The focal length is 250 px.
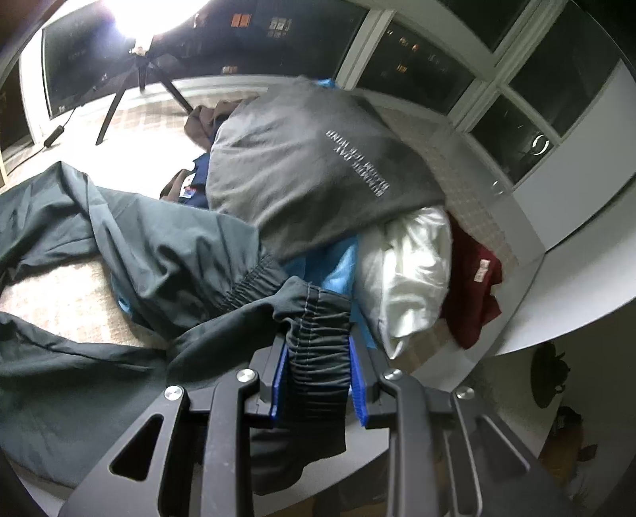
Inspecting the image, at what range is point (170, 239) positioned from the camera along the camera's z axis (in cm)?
17.9

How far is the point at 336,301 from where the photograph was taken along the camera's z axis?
0.12 m

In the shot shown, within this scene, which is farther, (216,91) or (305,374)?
(216,91)

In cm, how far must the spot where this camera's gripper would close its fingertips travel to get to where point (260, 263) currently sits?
8.1

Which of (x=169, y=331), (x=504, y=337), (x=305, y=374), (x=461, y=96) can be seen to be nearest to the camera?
(x=305, y=374)

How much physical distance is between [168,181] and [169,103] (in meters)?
0.24

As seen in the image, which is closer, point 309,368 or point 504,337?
point 309,368

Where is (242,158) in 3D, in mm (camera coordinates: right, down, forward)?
(-79, -110, 228)

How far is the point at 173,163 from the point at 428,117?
916mm

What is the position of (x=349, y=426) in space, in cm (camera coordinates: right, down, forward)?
(3.3, 17.3, 22.3)

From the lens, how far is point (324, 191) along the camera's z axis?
0.733 ft

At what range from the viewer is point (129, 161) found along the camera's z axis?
0.26 meters

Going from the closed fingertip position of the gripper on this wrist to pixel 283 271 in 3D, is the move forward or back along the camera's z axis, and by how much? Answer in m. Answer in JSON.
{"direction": "forward", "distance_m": 0.057}

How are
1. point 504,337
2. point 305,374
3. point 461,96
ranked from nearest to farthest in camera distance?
point 305,374
point 504,337
point 461,96

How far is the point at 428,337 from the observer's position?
0.31 meters

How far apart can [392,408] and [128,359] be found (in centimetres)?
23.0

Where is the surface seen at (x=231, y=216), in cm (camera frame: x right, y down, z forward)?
(-7.5, -4.2, 19.7)

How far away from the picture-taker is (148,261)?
17.8 centimetres

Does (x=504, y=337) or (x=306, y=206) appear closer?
(x=306, y=206)

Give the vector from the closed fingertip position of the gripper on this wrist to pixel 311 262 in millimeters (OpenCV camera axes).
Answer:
(-8, -39, 102)

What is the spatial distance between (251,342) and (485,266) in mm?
337

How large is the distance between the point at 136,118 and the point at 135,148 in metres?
0.11

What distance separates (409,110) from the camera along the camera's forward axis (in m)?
0.71

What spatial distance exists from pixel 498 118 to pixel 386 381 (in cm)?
126.0

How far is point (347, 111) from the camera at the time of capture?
266mm

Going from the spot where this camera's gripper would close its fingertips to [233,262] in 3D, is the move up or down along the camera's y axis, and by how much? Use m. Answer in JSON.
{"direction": "up", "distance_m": 0.039}

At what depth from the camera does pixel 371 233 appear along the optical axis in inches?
9.91
